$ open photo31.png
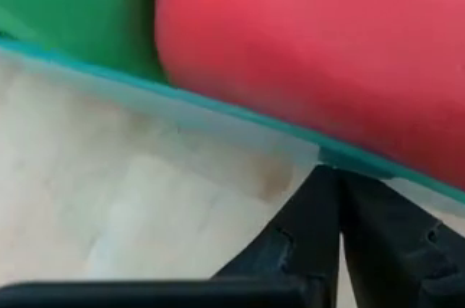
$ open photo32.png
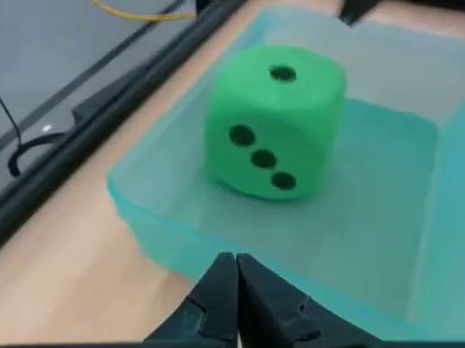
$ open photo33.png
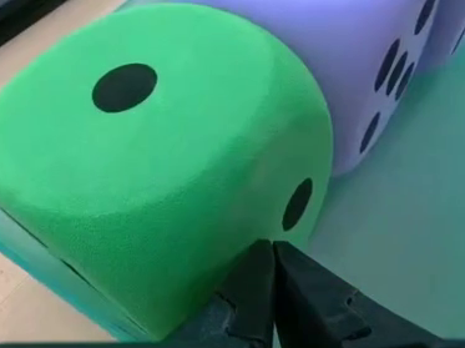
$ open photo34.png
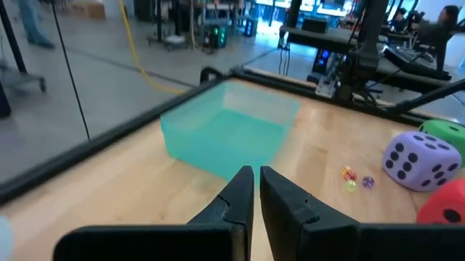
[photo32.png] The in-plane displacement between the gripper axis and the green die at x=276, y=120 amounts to 3.1 cm right and 3.0 cm up.
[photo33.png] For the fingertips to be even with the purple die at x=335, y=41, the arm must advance 3.0 cm.
